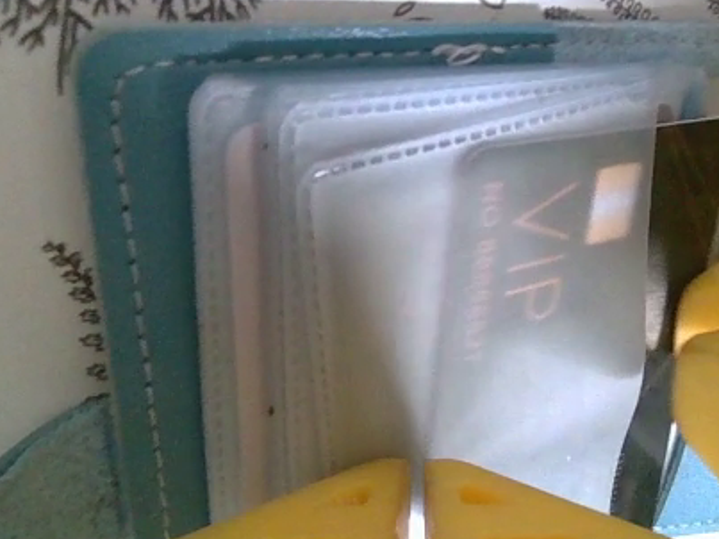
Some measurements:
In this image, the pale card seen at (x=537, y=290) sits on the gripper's right.
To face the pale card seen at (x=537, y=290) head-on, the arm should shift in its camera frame up.
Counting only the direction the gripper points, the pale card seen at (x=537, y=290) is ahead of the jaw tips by 0.012 m.
